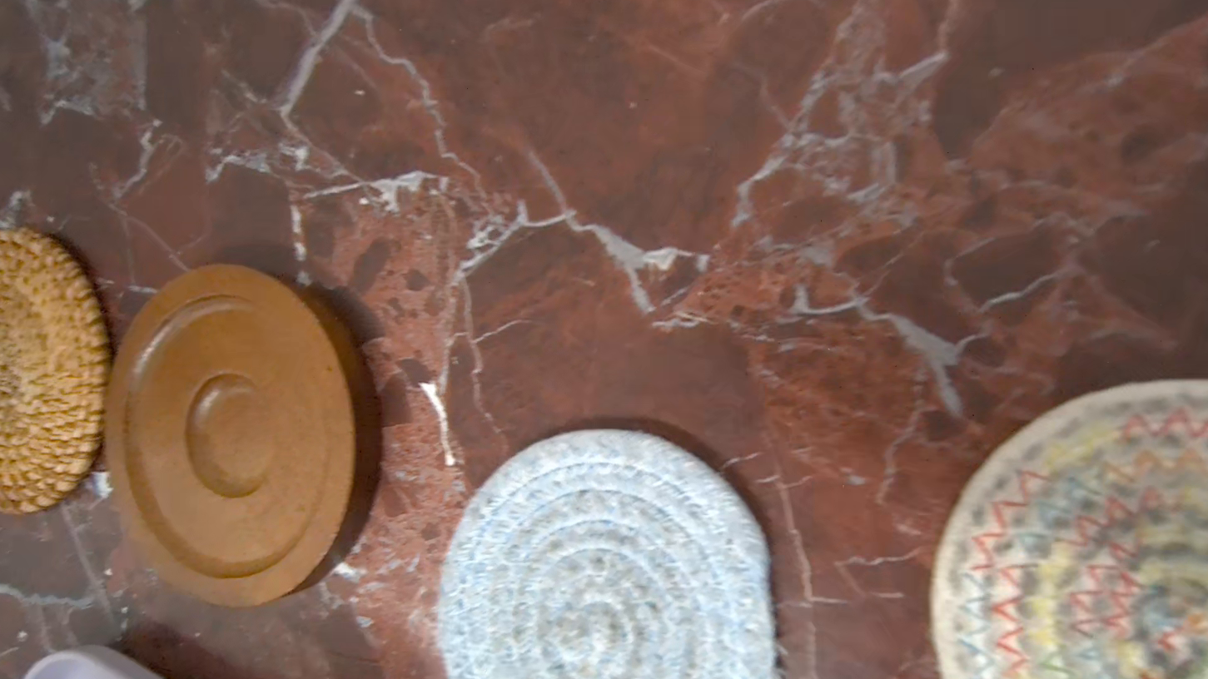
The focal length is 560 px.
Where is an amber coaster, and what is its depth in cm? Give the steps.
Location: (231, 407)
Edge pixels: (231, 265), (231, 604)
Size in the image = 604 - 265 = 339 px
True size ~ 10.8 cm
Distance = focal length * true size / size in the image = 560 * 10.8 / 339 = 17.8 cm
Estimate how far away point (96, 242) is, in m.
0.219
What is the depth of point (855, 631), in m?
0.154
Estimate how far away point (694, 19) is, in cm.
16.1
